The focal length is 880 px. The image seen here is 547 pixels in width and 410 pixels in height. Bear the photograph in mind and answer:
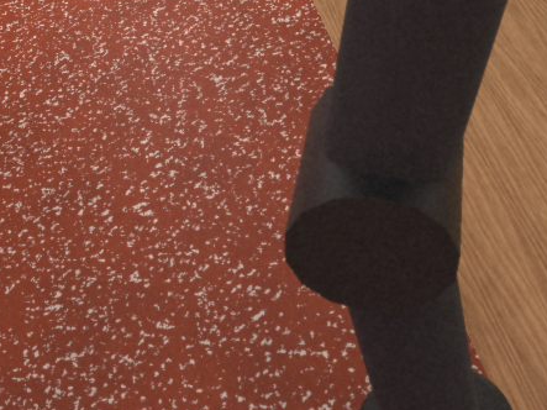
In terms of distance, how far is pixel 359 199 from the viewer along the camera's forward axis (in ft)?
0.839

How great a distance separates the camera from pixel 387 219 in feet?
0.853

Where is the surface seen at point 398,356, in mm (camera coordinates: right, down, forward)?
(45, 55, 325)

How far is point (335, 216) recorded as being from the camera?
263 mm

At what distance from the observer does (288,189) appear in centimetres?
57.5

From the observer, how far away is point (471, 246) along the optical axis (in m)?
1.566

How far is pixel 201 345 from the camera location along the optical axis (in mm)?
503

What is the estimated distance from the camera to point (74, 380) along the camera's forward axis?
0.507m

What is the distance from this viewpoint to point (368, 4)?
22.5 cm

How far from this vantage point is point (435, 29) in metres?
0.220
